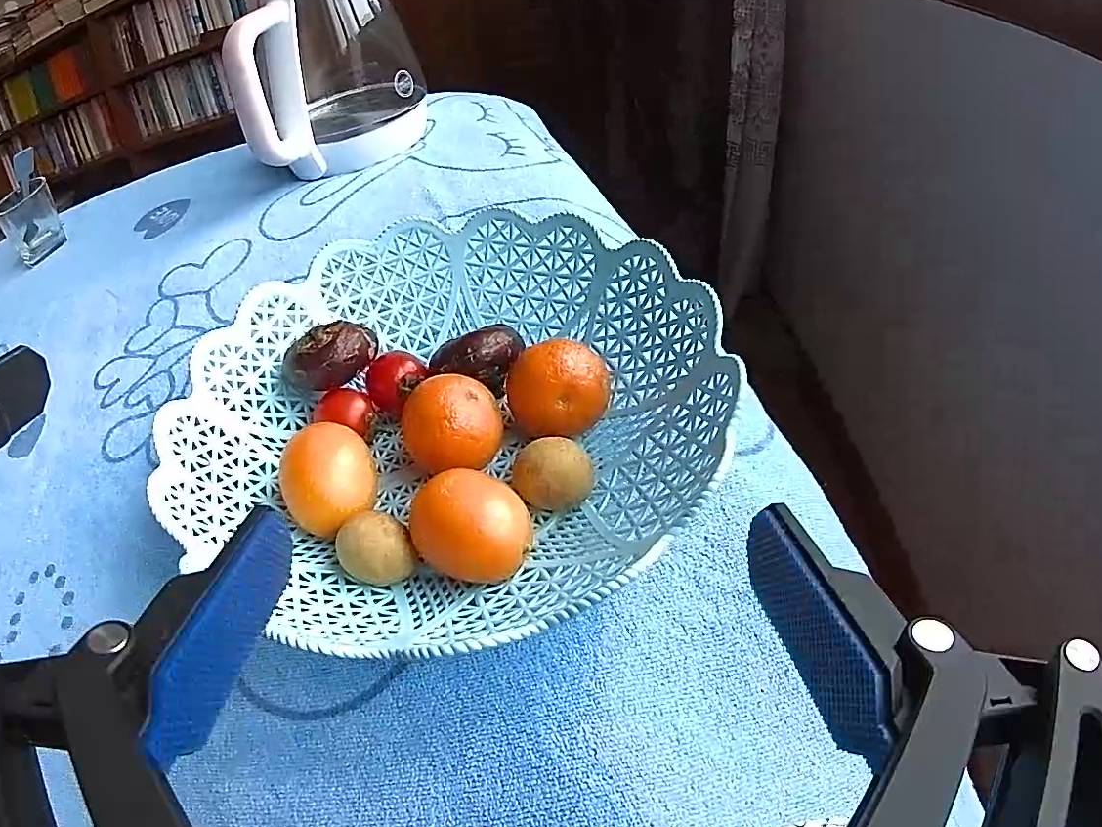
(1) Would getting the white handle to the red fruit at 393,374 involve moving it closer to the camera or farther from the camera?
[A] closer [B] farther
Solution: A
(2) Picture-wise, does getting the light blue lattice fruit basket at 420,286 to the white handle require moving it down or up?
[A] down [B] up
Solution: B
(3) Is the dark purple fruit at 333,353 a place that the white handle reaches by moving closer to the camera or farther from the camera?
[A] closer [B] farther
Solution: A
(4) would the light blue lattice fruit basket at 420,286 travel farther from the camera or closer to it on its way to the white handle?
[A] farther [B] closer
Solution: A
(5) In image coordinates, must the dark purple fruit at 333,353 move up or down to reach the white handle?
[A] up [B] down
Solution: A
